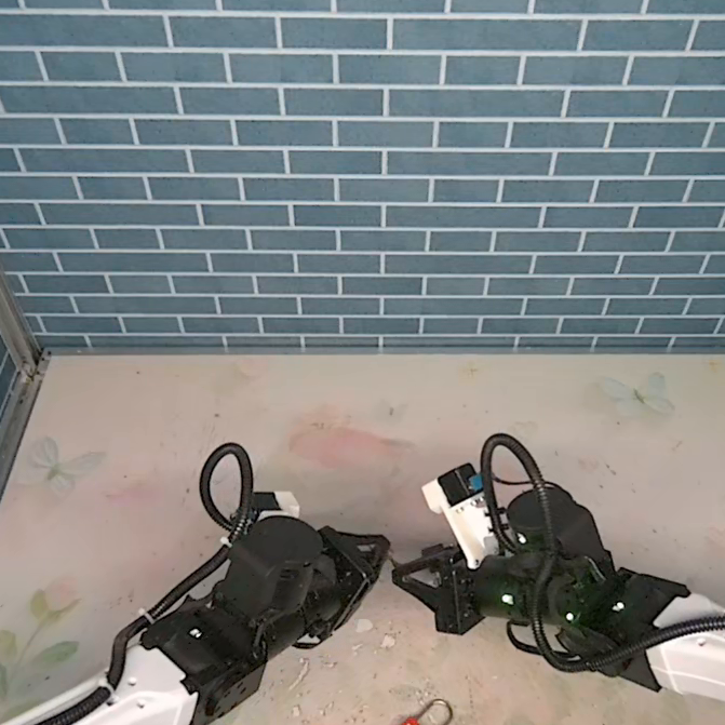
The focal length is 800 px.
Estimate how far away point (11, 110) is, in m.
0.96
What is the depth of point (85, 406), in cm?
116.5
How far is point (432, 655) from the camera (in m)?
0.93
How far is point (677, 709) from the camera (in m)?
0.88
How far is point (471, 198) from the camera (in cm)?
105.8
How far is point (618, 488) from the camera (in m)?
1.08
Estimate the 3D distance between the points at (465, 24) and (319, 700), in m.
0.77
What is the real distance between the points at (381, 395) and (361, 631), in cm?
38.2
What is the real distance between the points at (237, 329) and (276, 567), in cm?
70.0
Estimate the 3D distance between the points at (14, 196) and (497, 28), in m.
0.65
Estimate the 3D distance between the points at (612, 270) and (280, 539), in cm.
74.5
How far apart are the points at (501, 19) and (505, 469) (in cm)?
55.8
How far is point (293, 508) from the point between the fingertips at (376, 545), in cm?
9.8
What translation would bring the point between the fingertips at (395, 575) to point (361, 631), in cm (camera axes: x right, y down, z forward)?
-3.8, 9.2, 13.2
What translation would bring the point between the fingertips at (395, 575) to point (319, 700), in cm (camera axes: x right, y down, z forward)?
-8.4, 15.7, 8.4
